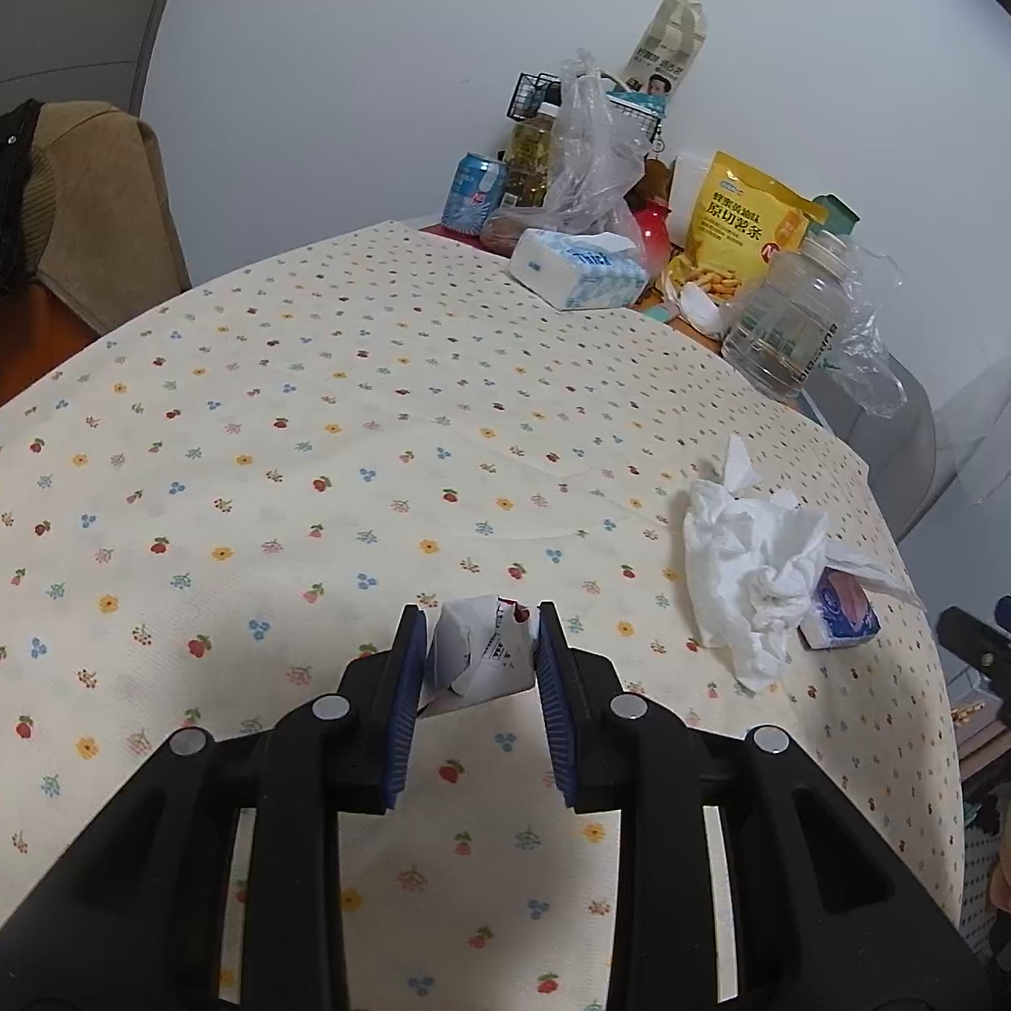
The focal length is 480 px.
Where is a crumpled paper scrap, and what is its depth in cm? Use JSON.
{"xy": [476, 652], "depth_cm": 11.2}
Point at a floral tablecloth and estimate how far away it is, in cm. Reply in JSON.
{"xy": [243, 435], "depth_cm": 20.3}
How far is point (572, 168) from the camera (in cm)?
53.3
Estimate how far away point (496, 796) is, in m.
0.129
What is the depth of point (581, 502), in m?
0.242
